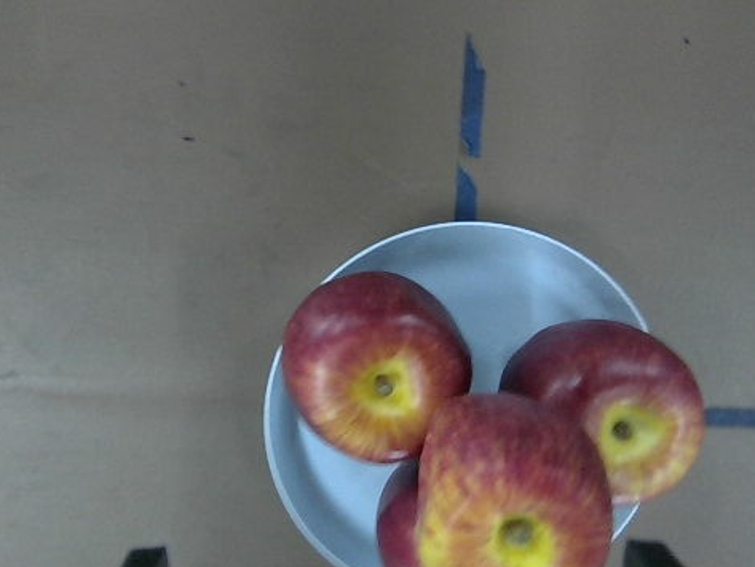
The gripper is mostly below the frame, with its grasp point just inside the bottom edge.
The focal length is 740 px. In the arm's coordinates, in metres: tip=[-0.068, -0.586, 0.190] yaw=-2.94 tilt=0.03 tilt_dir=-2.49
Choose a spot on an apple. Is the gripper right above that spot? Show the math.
Apple: at (374, 350)
Where the gripper would land: (363, 419)
Error right in the image: about 0.004 m
Error up in the image: about 0.027 m
Image right, in the arm's axes = (cos(yaw), sin(yaw)) = (cos(-2.94), sin(-2.94)) = (-0.980, -0.200)
Image up, in the arm's axes = (-sin(yaw), cos(yaw)) = (0.200, -0.980)
Move = error right * image right + error up * image up = 0.004 * (-0.980, -0.200) + 0.027 * (0.200, -0.980) = (0.001, -0.027) m
Goal = tip + move = (-0.068, -0.586) + (0.001, -0.027) = (-0.067, -0.613) m
Distance to move = sqrt(0.001^2 + (-0.027)^2) = 0.027 m
Lined up (within 0.02 m)? 0.027 >= 0.02, so no
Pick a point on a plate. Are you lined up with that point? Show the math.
Plate: at (509, 281)
Where the gripper would land: (363, 419)
Error right in the image: about 0.072 m
Error up in the image: about 0.047 m
Image right, in the arm's axes = (cos(yaw), sin(yaw)) = (cos(-2.94), sin(-2.94)) = (-0.980, -0.200)
Image up, in the arm's axes = (-sin(yaw), cos(yaw)) = (0.200, -0.980)
Move = error right * image right + error up * image up = 0.072 * (-0.980, -0.200) + 0.047 * (0.200, -0.980) = (-0.061, -0.060) m
Goal = tip + move = (-0.068, -0.586) + (-0.061, -0.060) = (-0.129, -0.646) m
Distance to move = sqrt((-0.061)^2 + (-0.060)^2) = 0.086 m
Lined up (within 0.02 m)? 0.086 >= 0.02, so no
